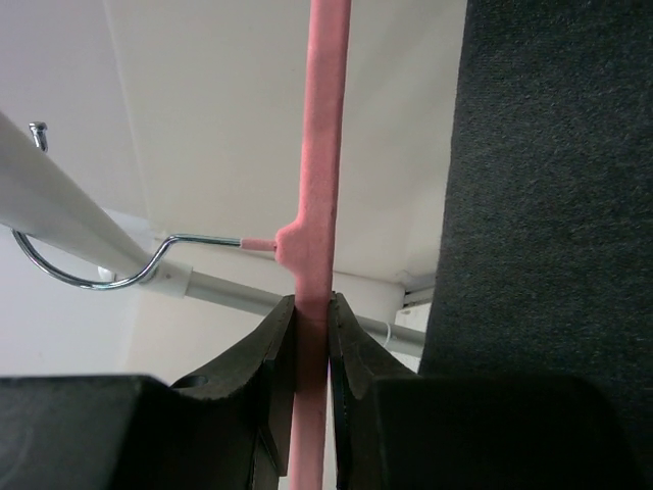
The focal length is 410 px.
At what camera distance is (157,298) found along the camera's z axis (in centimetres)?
83.4

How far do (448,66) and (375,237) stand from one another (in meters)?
0.426

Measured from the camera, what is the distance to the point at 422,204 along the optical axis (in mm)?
557

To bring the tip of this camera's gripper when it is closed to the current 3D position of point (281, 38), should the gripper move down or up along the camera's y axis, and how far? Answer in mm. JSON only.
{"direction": "up", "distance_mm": 188}

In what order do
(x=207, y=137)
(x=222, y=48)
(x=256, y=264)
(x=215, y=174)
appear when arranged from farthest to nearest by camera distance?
(x=256, y=264) > (x=215, y=174) > (x=207, y=137) > (x=222, y=48)

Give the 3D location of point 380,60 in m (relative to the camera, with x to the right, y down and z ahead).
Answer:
(0.041, -0.149, 0.320)

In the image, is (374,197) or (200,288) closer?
(200,288)

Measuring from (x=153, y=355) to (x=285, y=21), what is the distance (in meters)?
0.721

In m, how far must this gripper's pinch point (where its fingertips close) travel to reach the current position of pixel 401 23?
0.227

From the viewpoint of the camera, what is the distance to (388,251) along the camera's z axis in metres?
0.772

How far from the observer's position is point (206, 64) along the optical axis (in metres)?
0.376

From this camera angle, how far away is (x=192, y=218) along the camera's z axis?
840mm

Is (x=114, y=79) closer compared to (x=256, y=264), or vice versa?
(x=114, y=79)

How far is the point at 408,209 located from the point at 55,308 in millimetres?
681

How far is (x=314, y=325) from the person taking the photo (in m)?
0.127

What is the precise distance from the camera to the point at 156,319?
82.8 centimetres

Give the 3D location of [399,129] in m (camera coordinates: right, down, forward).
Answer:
(0.071, -0.118, 0.401)

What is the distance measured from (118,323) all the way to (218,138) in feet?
1.582

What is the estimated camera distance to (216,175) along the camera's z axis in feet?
2.015

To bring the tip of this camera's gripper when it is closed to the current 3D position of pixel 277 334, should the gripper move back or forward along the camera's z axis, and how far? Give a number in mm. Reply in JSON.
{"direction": "back", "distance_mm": 48}

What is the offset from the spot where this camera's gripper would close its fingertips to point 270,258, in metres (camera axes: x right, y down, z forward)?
(-0.121, 0.005, 0.738)

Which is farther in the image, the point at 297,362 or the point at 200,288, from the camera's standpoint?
the point at 200,288

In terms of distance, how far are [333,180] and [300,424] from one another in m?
0.078

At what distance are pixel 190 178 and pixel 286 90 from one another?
0.321m

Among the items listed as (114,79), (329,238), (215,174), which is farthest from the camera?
(215,174)

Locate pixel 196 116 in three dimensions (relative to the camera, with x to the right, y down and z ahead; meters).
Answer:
(-0.154, -0.153, 0.468)

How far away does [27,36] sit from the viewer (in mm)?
394
